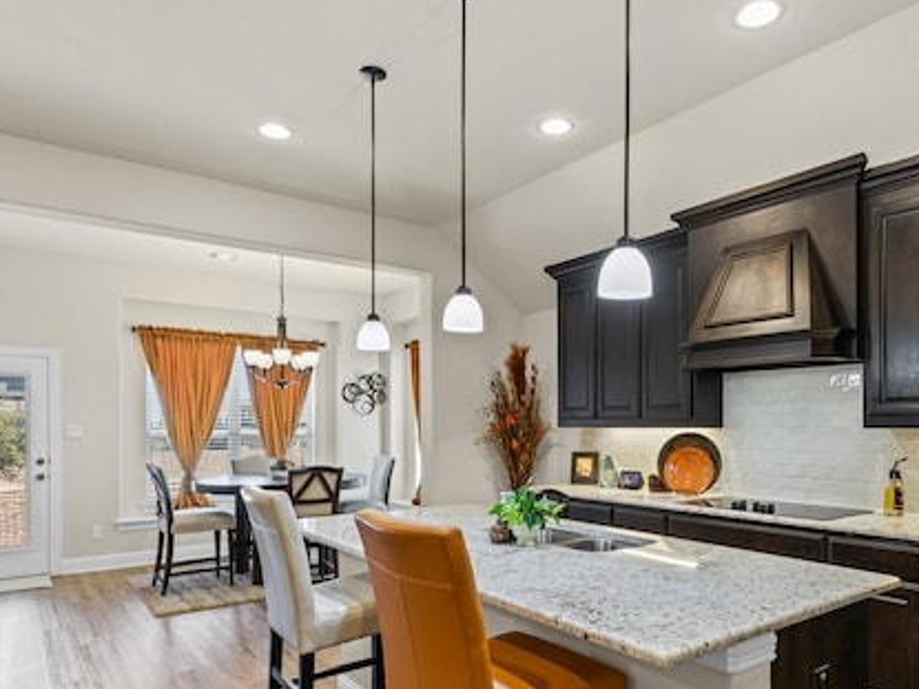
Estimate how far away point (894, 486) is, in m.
3.365
